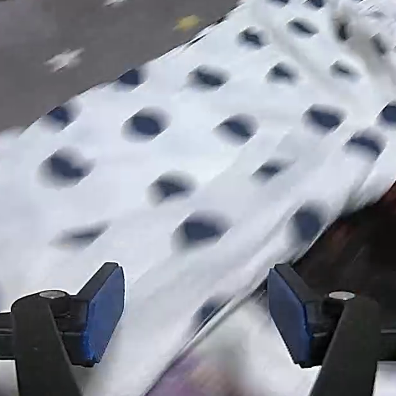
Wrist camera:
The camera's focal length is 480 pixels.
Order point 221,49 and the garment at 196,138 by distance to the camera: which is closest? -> The garment at 196,138 is nearer the lens.
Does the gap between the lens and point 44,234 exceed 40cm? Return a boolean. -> False
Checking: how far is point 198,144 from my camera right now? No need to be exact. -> Maybe 28cm.
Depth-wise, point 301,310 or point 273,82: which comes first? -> Point 301,310 is the nearer one.
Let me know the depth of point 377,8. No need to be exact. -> I'd say 38cm.
